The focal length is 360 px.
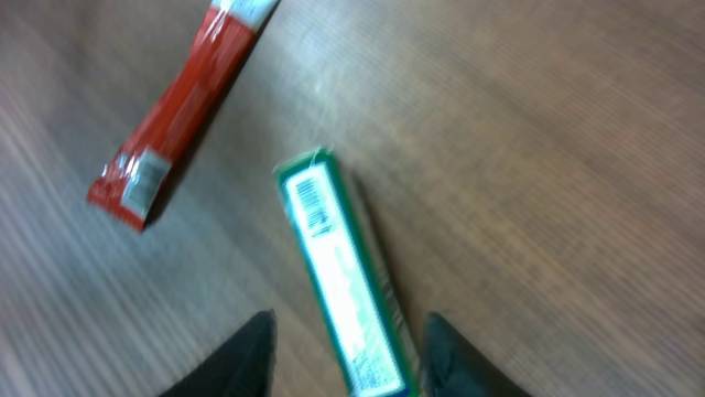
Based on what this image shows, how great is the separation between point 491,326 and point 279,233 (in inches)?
4.04

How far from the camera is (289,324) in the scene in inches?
6.51

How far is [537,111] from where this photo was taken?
0.153 meters

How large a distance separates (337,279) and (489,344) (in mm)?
70

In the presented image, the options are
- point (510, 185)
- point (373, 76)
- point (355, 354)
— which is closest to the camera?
point (355, 354)

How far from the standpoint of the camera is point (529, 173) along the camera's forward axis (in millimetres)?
150

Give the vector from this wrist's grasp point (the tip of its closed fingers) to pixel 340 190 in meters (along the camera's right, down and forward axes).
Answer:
(-0.003, -0.038, 0.038)

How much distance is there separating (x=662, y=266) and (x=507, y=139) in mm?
74

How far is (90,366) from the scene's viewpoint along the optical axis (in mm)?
188

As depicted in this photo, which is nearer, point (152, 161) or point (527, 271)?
point (527, 271)

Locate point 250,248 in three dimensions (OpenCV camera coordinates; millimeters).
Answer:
(-48, 25, 176)

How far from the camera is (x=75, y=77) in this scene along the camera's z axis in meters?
0.221

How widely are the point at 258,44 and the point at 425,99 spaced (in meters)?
0.096

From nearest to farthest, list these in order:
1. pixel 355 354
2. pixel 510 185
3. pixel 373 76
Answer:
pixel 355 354 → pixel 510 185 → pixel 373 76

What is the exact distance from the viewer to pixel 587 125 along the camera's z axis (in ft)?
0.482

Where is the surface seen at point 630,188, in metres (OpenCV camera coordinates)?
(0.112, -0.004, 0.140)

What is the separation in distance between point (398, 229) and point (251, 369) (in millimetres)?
98

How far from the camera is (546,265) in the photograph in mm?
143

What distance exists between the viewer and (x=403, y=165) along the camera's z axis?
0.535ft

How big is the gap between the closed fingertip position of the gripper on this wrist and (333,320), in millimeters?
36

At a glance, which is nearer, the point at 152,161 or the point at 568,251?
the point at 568,251

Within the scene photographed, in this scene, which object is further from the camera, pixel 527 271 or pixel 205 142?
pixel 205 142

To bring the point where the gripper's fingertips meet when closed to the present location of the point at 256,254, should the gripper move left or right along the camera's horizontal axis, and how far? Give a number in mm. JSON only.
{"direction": "left", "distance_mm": 45}

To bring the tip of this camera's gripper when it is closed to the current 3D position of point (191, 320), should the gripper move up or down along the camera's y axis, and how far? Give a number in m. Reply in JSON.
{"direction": "down", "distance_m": 0.027}

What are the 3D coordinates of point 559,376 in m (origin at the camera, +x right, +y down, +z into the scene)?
(0.081, 0.069, 0.137)

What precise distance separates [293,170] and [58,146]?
0.177 metres

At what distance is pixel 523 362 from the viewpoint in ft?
0.461
